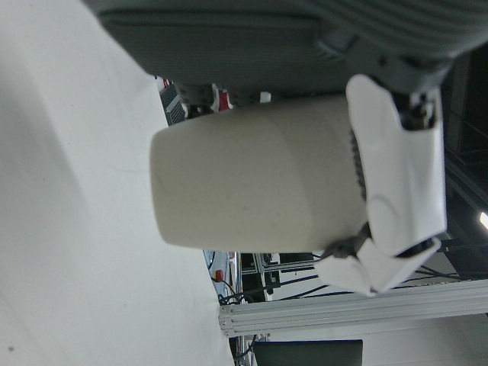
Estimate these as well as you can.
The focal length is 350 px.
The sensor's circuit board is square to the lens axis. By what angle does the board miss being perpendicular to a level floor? around 6°
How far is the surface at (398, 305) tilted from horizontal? around 87°
